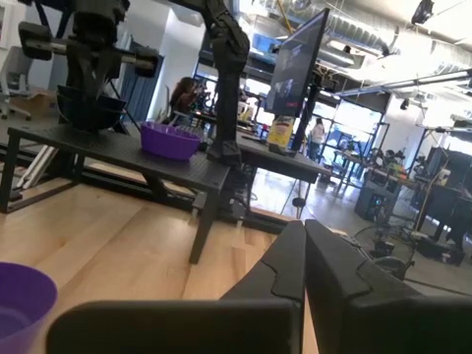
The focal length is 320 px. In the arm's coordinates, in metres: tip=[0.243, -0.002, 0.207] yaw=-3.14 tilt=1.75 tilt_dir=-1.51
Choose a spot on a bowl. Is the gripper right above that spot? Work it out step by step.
Bowl: pixel (9, 293)
Where the gripper would land: below the image
Offset right in the image ≈ -0.218 m
Offset up in the image ≈ 0.188 m
Image right, in the arm's axes = (cos(yaw), sin(yaw)) = (cos(-3.14), sin(-3.14)) = (-1.000, -0.002)
Image up, in the arm's axes = (-sin(yaw), cos(yaw)) = (0.002, -1.000)
Move = offset right * image right + offset up * image up = -0.218 * (-1.000, -0.002) + 0.188 * (0.002, -1.000) = (0.218, -0.188) m
Target = tip + move = (0.243, -0.002) + (0.218, -0.188) = (0.461, -0.190) m
Length of the move = sqrt(0.218^2 + (-0.188)^2) = 0.288 m
Lined up (within 0.02 m)? 0.288 >= 0.02, so no
